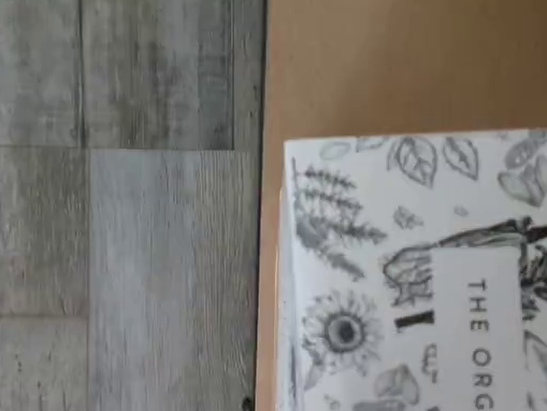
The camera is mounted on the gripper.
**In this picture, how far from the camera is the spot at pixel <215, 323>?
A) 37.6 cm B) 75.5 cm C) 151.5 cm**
A

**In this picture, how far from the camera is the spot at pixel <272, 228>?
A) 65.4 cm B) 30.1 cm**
B

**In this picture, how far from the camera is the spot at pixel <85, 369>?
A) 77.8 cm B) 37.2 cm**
B

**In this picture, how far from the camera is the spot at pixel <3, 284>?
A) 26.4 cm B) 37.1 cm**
B

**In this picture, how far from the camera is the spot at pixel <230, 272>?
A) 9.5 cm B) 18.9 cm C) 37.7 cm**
C

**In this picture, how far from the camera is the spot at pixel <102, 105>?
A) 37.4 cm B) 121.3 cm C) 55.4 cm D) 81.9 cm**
A

